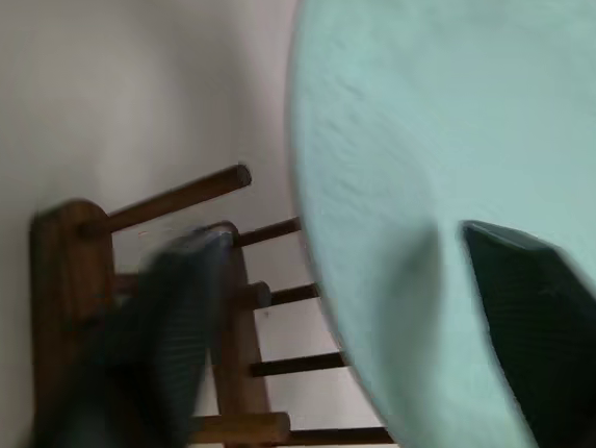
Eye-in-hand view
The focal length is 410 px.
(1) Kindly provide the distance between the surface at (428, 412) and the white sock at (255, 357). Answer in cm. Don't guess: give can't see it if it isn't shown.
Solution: can't see it
